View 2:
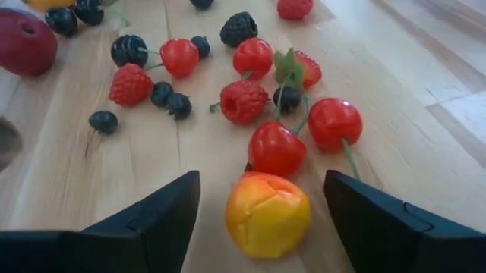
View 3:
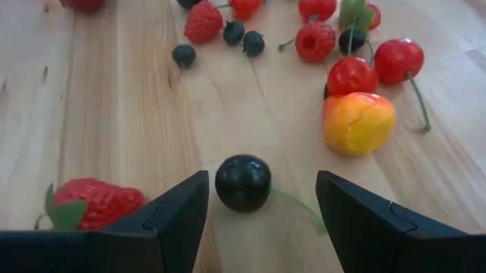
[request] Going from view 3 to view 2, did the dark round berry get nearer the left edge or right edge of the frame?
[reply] left edge
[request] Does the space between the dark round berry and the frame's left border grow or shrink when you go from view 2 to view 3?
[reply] grow
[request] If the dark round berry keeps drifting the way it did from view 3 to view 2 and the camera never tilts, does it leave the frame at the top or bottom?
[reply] bottom
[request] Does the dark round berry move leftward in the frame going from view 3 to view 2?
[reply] yes
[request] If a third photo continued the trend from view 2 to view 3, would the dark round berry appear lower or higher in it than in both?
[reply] higher
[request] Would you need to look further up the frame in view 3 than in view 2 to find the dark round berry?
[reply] yes
